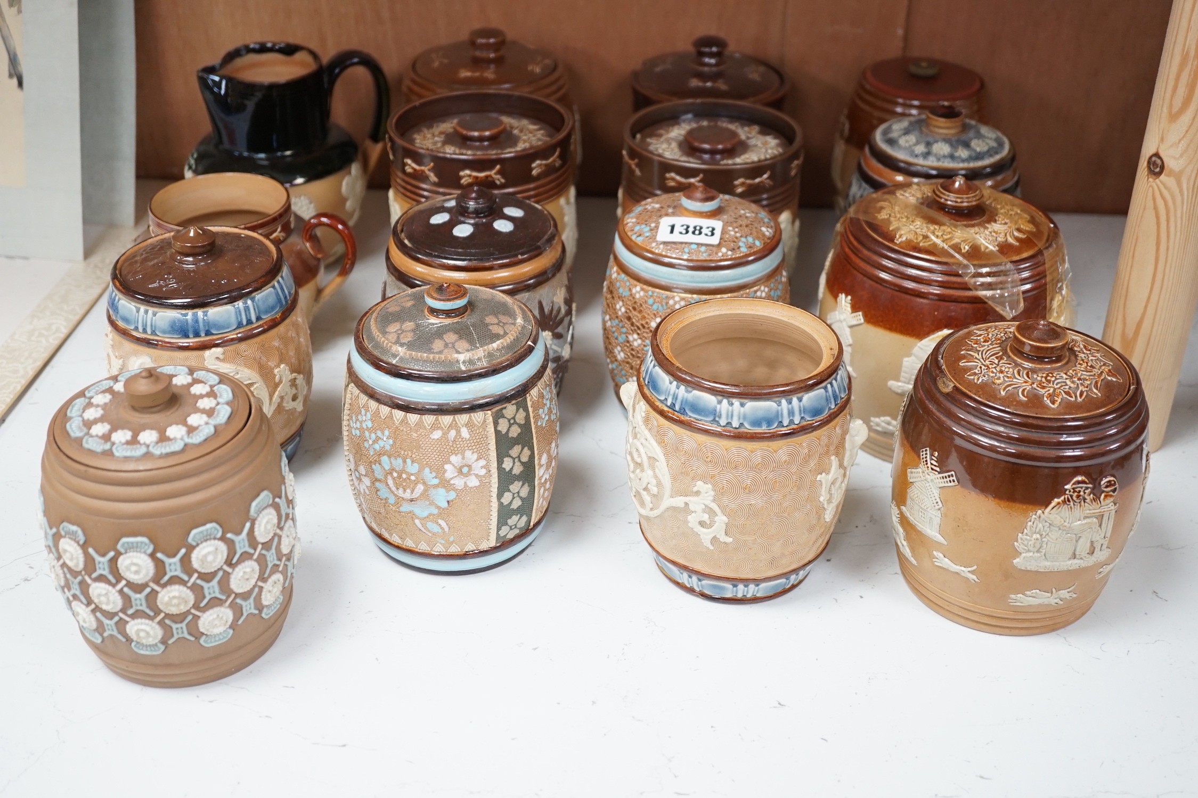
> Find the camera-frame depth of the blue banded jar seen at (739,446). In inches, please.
35.1 inches
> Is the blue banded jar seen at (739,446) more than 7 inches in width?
no
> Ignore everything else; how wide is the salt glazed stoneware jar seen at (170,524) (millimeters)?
117 millimeters
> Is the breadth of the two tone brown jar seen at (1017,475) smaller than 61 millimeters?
no
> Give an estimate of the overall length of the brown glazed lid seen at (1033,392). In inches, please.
4.4 inches
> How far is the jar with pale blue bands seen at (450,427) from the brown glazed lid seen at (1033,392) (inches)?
11.3 inches
